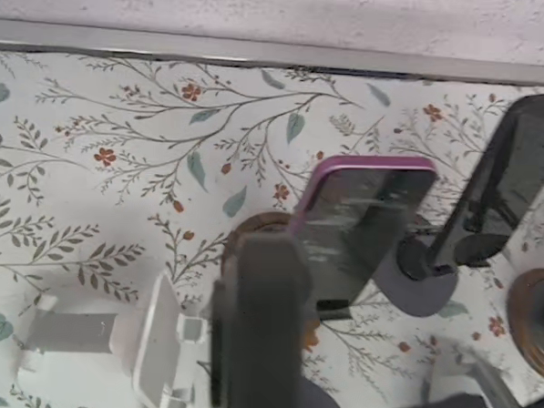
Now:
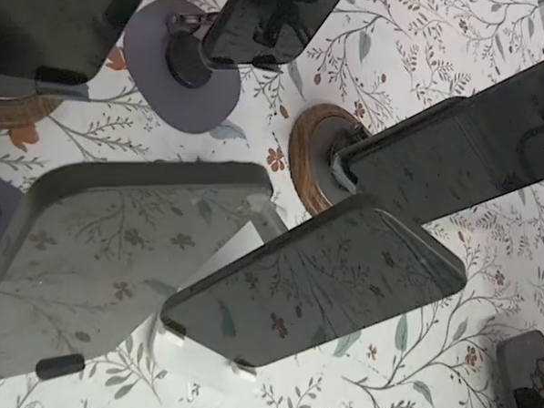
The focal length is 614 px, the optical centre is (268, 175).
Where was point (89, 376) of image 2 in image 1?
out of view
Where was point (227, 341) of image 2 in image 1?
out of view
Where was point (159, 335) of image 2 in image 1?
out of view
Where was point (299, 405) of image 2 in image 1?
out of view
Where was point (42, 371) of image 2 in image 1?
out of view
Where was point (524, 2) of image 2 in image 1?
out of view
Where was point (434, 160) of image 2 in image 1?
out of view
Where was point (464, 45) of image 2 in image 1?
out of view
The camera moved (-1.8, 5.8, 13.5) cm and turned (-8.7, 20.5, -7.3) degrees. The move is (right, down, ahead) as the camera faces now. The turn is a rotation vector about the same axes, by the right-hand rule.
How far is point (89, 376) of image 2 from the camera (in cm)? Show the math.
Match in image 1: out of view, so can't triangulate
Estimated depth ≈ 30.6 cm
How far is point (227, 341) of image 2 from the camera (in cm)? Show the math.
Match in image 1: out of view, so can't triangulate
Estimated depth ≈ 32.8 cm
